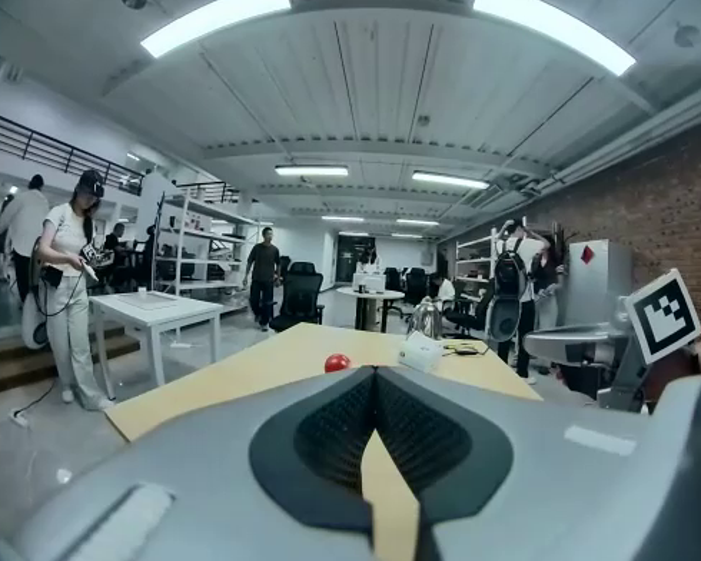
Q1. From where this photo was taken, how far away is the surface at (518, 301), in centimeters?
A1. ~168.6 cm

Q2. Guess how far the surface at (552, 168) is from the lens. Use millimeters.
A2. ~2253 mm

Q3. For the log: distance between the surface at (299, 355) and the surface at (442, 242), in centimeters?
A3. ~537.0 cm

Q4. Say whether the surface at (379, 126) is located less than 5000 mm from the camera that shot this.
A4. Yes

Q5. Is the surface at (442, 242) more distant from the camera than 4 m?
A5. Yes

